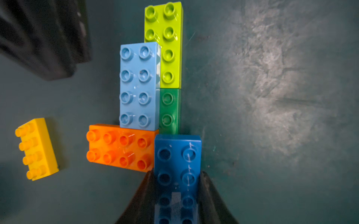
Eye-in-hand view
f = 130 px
how far should the hand go to the side and up or down to be in front of the pinwheel located at column 139, row 85
In meters, please. No need to be exact. -> 0.03 m to the left, 0.06 m up
how do i move the hand so it points straight at the dark blue brick located at column 177, row 154, left/right and up/down
In meters, please. No need to be exact. -> 0.00 m to the left, 0.03 m up
Compute the distance along the gripper's forward axis from the finger tips to the pinwheel located at column 139, row 85. In meters, please. No need to be exact. -> About 0.03 m
Find the distance between the dark blue brick located at column 177, row 154 and the camera. In meters, please. No need to be exact. -> About 0.08 m
